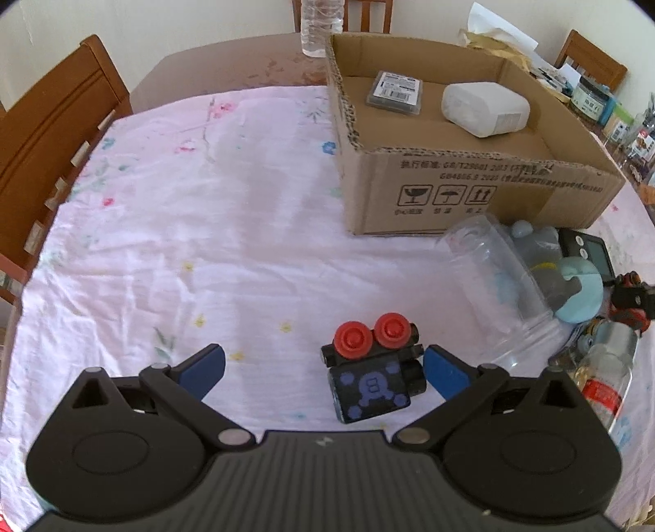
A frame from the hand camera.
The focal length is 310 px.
> Relative to the camera, is the point at (x=107, y=75) farther off than the cardboard box near (x=470, y=201)? Return a boolean.
True
> For my depth test, please say which of the white container near (x=484, y=107) and the grey pack near (x=396, y=91) is the farther object.
The farther one is the grey pack.
> Tell me the distance from the camera to the point at (x=255, y=349). A rough figure will do.
17 centimetres or so.
> What's the depth of the point at (x=396, y=290) in this frame? A rough figure will do.
About 19 centimetres.
> Find the depth of the point at (x=357, y=235). A rough figure will do.
About 21 centimetres.
> Find the depth of the point at (x=137, y=231). A rough figure will do.
21 centimetres, roughly.
> Please tell me the depth of the point at (x=163, y=273) as seen from the camera. A rough figure will do.
The camera is 19 centimetres from the point at (x=163, y=273).
